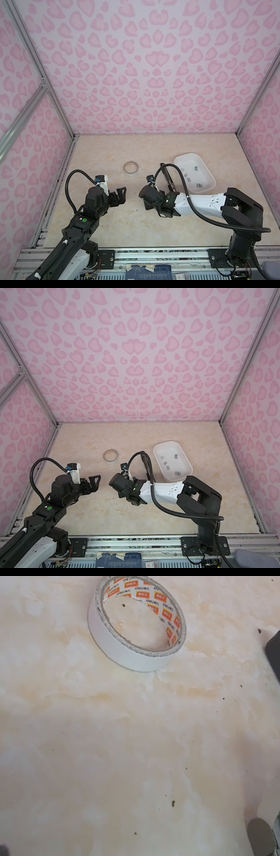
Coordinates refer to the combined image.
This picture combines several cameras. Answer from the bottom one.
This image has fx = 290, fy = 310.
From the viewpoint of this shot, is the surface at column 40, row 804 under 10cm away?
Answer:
no
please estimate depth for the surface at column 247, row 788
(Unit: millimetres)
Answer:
269mm
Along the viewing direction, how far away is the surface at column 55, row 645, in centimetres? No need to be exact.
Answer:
24cm
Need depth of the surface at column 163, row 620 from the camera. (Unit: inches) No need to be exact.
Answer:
12in
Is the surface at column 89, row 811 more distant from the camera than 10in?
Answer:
no
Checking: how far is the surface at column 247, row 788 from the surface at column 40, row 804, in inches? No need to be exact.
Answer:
7in
